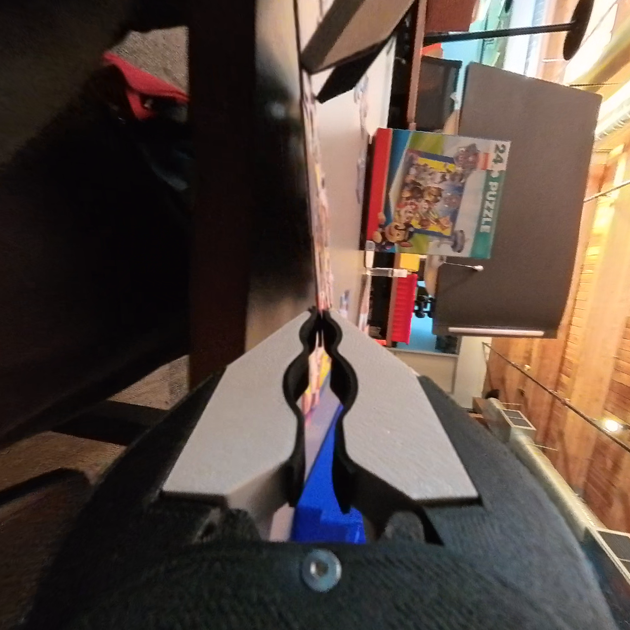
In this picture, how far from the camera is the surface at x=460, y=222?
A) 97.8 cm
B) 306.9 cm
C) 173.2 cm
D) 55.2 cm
D

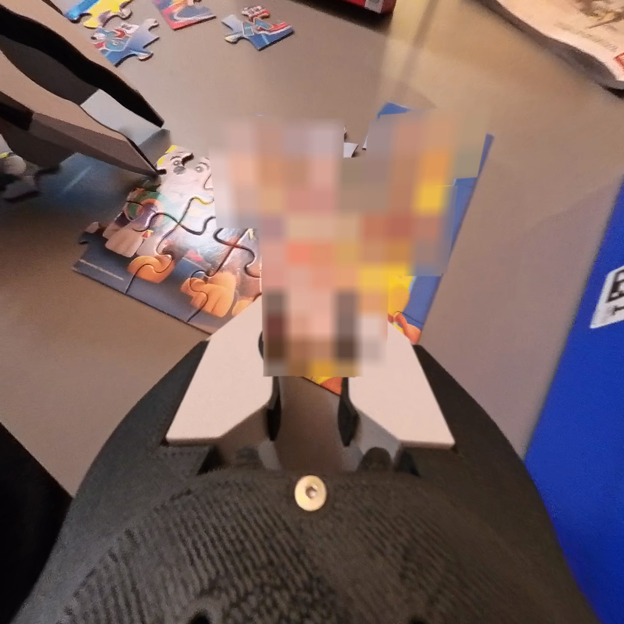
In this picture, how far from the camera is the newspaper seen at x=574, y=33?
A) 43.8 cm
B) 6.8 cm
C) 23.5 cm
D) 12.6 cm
C

